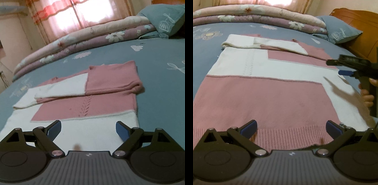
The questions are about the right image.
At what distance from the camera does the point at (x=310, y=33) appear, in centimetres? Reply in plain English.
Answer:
98.4 centimeters.
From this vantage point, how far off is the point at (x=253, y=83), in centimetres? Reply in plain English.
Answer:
Close to 21.6 centimeters.
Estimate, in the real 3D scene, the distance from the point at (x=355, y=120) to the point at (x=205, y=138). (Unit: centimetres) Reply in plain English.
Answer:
28.1 centimeters
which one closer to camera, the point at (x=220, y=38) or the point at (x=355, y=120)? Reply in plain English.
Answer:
The point at (x=355, y=120), by the look of it.
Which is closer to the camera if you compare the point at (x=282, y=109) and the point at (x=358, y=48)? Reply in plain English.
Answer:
The point at (x=282, y=109), it seems.
